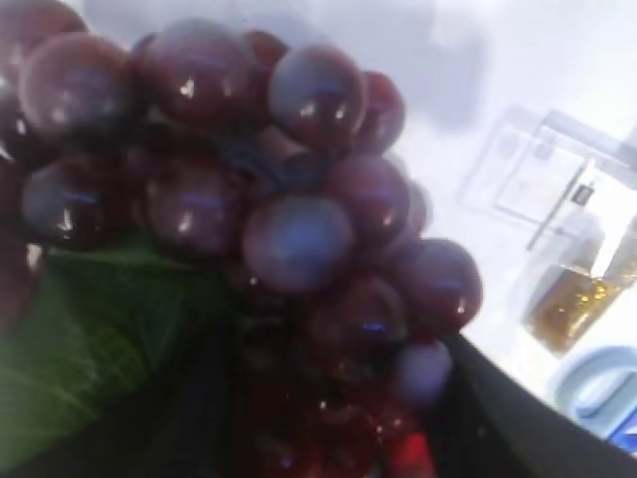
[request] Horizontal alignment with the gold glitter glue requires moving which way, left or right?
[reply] Right, that's it.
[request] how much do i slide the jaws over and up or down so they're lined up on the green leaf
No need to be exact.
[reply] About 2 inches left and 1 inch up.
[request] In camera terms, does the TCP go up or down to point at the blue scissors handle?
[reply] Move down in the image.
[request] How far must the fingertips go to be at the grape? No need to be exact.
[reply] 2 inches from the fingertips.
